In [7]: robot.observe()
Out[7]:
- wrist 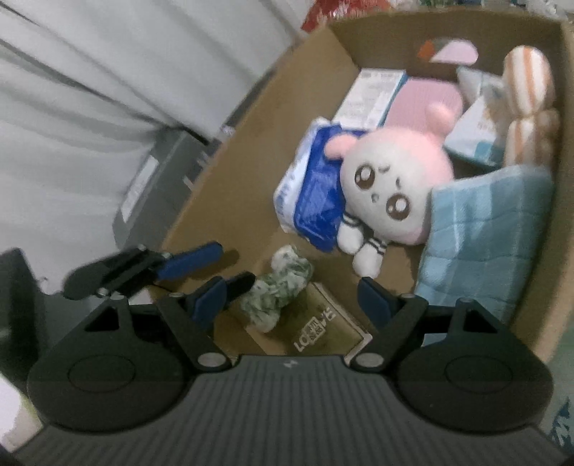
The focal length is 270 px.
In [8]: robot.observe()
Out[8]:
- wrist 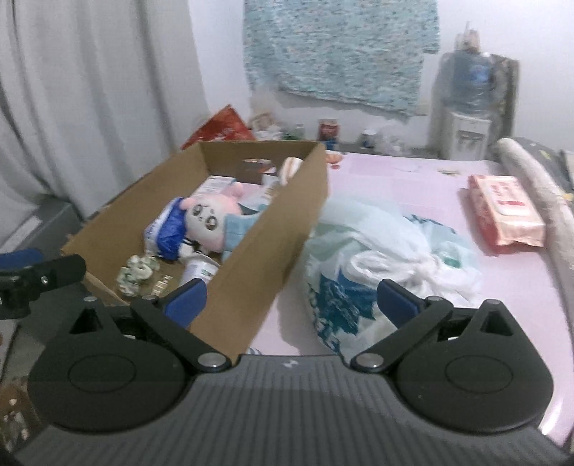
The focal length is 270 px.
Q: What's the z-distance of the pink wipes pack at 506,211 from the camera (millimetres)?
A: Around 372 millimeters.
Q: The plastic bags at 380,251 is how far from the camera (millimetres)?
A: Around 256 millimeters.
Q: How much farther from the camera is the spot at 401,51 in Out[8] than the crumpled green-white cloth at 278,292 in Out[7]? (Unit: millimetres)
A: 1111 millimeters.
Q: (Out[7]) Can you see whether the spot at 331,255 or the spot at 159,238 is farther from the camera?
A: The spot at 159,238.
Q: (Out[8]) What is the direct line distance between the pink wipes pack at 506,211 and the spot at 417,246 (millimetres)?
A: Around 288 millimeters.
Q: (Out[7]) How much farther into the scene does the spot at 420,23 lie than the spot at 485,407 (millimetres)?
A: Around 157 millimeters.
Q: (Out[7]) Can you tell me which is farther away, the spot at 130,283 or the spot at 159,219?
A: The spot at 159,219.
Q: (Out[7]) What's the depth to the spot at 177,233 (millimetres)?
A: Around 254 millimeters.
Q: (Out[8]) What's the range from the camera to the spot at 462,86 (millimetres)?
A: Around 1323 millimeters.
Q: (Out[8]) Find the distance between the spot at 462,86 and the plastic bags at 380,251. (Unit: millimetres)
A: Around 1778 millimeters.
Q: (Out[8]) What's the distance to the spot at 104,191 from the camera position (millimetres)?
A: Around 1259 millimeters.
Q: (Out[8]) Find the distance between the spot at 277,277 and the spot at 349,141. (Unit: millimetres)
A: Around 1700 millimeters.
